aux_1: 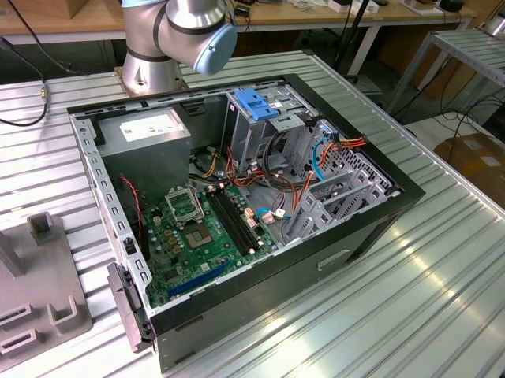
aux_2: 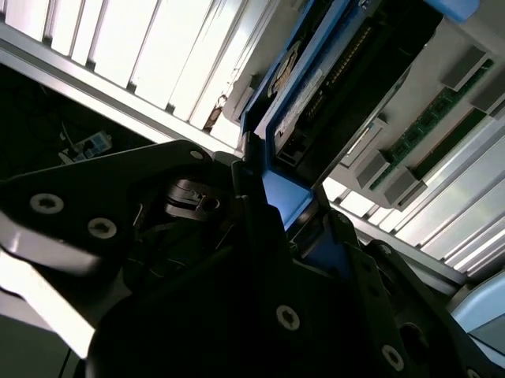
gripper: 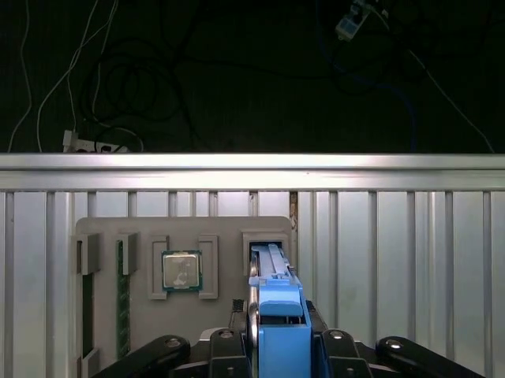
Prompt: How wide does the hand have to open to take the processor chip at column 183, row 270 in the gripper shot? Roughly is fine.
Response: 36 mm.

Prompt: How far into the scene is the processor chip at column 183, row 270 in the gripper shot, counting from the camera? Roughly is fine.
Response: 286 mm.

